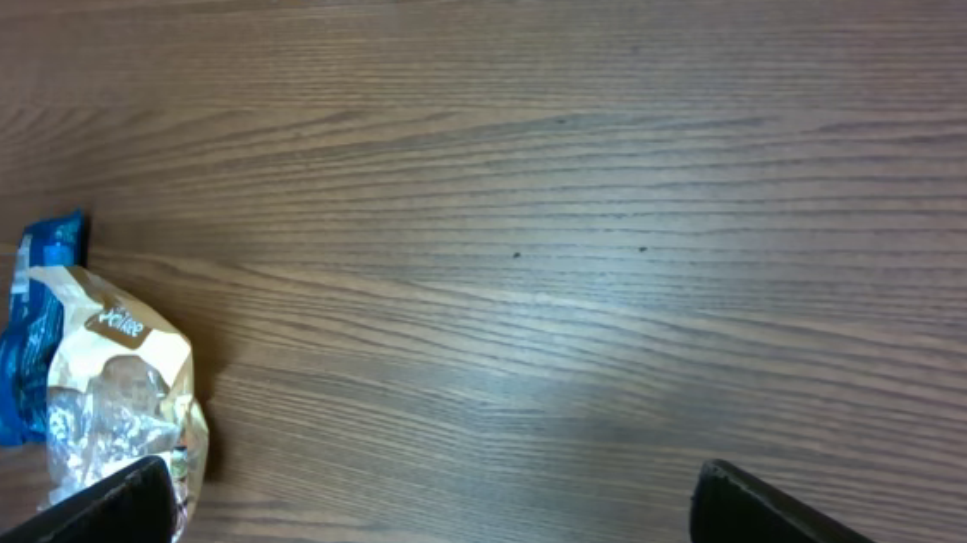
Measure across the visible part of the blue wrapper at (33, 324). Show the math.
Actual size ≈ 18.3 cm
Opposite edges: (8, 446), (55, 218)
Size in the image = √((55 − 8)² + (446 − 218)²) = 233 px
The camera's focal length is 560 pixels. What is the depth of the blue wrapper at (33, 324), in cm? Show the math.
Depth = focal length × actual size / size in the image = 560 × 18.3 / 233 = 44.0 cm
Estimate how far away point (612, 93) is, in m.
0.360
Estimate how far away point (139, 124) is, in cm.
46.2
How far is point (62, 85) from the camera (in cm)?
49.1
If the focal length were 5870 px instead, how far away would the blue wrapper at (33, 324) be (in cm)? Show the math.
Depth = focal length × actual size / size in the image = 5870 × 18.3 / 233 = 461.0 cm
